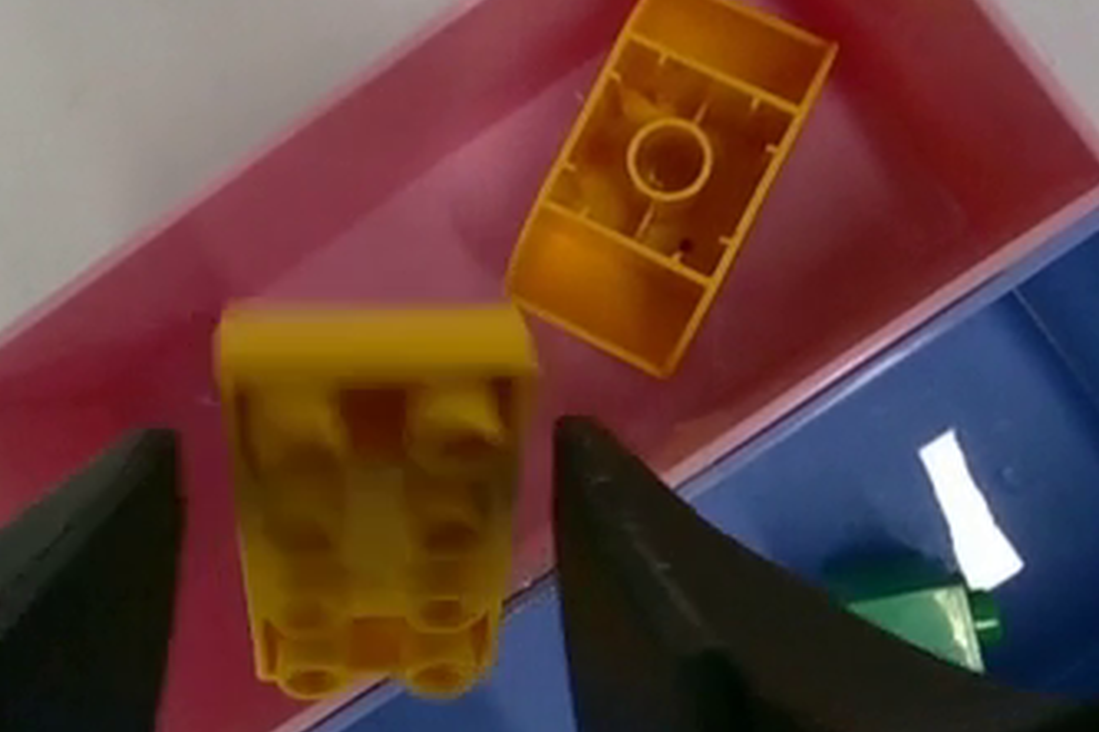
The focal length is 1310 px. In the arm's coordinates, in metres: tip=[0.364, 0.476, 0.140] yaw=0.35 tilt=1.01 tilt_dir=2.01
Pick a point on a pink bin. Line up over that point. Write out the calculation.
Pink bin: at (341, 140)
Spot straight below the gripper: (366, 448)
Gap right in the image ~ -0.012 m
Gap up in the image ~ 0.048 m
Image right, in the arm's axes = (cos(yaw), sin(yaw)) = (cos(0.35), sin(0.35)) = (0.939, 0.343)
Image up, in the arm's axes = (-sin(yaw), cos(yaw)) = (-0.343, 0.939)
Move = gap right * image right + gap up * image up = -0.012 * (0.939, 0.343) + 0.048 * (-0.343, 0.939) = (-0.028, 0.041) m
Target = tip + move = (0.364, 0.476) + (-0.028, 0.041) = (0.336, 0.517) m
Distance to move = sqrt((-0.028)**2 + 0.041**2) = 0.050 m
Already lined up (within 0.02 m)? 0.050 >= 0.02, so no
